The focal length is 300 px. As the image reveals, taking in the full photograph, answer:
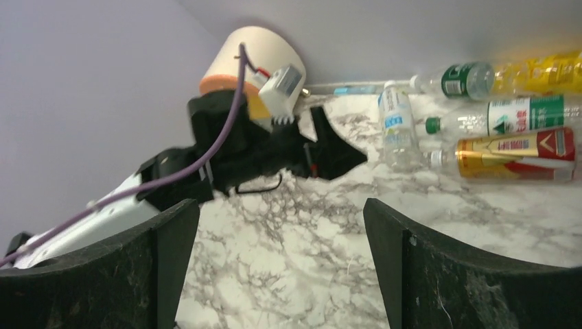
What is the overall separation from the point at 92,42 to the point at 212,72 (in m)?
0.29

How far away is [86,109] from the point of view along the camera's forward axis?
28.05 inches

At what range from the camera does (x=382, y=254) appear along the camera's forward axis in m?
0.12

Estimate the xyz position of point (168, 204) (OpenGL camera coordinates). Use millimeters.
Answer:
(-147, -45, -348)

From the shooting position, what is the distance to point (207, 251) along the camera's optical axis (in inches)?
31.56

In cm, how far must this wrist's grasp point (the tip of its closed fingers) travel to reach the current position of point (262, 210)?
61.5

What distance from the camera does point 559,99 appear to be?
1.386 feet

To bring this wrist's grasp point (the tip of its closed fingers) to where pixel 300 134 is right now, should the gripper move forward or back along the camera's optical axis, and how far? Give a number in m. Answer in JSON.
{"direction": "forward", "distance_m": 0.249}

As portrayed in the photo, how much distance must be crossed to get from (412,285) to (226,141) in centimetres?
28.9

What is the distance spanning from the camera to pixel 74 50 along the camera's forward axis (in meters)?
0.68

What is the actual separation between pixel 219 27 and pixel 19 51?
17.98 inches

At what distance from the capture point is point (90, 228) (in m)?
0.34

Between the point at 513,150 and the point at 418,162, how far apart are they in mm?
167

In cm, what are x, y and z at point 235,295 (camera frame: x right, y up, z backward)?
(-13.2, -29.4, -67.3)

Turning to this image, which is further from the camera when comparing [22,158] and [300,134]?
[22,158]

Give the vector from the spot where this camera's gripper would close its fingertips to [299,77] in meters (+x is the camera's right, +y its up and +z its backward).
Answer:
(0.015, 0.139, -0.251)

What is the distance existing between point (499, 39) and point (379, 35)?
21.1 centimetres

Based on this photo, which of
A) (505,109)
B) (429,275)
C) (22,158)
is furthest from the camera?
(22,158)

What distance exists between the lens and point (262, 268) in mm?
666

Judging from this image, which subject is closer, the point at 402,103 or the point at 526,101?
the point at 526,101

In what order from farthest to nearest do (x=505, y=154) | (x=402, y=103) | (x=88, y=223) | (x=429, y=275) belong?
(x=402, y=103)
(x=505, y=154)
(x=88, y=223)
(x=429, y=275)

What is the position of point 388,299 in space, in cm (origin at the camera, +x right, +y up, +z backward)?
(3.7, -5.2, -11.6)

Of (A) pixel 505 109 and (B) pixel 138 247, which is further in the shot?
(A) pixel 505 109

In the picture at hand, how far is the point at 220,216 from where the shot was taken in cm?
84.0

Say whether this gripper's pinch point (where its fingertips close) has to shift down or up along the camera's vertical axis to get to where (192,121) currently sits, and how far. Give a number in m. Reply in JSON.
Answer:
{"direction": "up", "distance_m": 0.068}

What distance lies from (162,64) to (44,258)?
24.55 inches

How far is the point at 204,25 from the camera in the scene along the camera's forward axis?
0.87 meters
